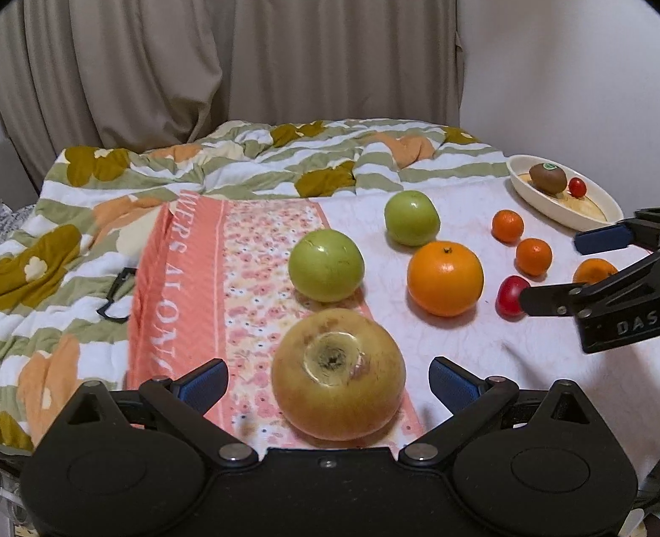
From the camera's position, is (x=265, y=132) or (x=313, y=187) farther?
(x=265, y=132)

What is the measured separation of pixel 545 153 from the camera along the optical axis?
3.012 feet

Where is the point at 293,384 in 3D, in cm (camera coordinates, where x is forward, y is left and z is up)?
(13.7, 1.7, -5.2)

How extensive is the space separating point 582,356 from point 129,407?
28.8cm

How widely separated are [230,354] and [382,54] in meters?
1.48

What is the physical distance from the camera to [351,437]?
14.0 centimetres

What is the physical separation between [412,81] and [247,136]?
35.20 inches

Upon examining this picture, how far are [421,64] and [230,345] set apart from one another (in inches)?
62.49

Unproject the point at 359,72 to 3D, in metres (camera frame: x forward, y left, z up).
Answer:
(1.255, -0.136, 0.908)

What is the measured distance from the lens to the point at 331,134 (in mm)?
1082

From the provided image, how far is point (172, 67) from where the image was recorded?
0.92m

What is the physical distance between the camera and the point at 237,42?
1.00 meters

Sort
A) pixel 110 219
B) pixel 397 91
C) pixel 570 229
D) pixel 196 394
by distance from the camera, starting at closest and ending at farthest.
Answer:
1. pixel 196 394
2. pixel 570 229
3. pixel 110 219
4. pixel 397 91

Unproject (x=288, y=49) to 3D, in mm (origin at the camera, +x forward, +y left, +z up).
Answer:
(1114, 175, 950)

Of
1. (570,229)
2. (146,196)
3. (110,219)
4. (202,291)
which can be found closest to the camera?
(202,291)

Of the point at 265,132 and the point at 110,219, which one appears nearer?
the point at 110,219

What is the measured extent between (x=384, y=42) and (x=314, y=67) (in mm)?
344

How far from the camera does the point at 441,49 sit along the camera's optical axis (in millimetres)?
1181

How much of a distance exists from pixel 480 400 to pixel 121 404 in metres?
0.11

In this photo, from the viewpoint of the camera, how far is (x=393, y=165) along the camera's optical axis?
84.6 cm

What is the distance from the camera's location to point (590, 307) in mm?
111

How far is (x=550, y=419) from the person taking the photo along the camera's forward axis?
6.2cm

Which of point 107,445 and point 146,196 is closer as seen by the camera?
point 107,445
